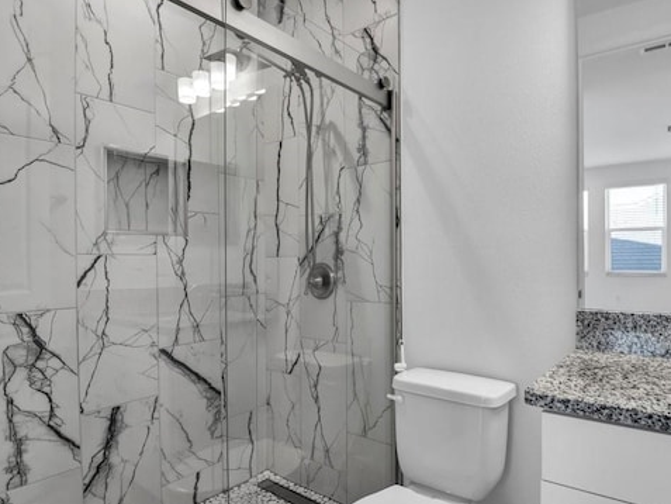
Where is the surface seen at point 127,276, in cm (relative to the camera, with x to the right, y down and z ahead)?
(-84, 10, 193)

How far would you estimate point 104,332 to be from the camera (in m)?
1.88

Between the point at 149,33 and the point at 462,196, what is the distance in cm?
145

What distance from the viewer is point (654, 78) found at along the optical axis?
1.32m

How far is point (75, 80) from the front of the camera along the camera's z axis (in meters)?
1.82

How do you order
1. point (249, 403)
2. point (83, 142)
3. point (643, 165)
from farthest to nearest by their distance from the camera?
point (83, 142) > point (249, 403) > point (643, 165)

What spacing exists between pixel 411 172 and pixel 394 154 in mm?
110

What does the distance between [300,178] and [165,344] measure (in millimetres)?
961

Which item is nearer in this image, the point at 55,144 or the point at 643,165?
the point at 643,165

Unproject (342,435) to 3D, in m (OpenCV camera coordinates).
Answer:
(0.03, 0.70, 1.74)

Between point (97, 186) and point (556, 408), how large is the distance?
5.83 feet

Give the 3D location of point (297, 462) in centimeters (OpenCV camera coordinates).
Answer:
(-13, 75, 163)

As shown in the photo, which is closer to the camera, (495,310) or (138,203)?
(495,310)

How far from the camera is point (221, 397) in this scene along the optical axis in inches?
66.7

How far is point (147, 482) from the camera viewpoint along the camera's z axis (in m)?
1.94

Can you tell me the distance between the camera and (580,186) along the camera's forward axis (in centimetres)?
143

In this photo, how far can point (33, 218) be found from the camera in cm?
173

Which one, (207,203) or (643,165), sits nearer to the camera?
(643,165)

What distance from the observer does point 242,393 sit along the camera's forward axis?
5.14ft

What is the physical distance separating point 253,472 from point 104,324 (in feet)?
2.78

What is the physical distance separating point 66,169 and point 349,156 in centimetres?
105

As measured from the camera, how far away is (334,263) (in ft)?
5.57

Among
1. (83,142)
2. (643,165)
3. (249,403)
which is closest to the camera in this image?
(643,165)
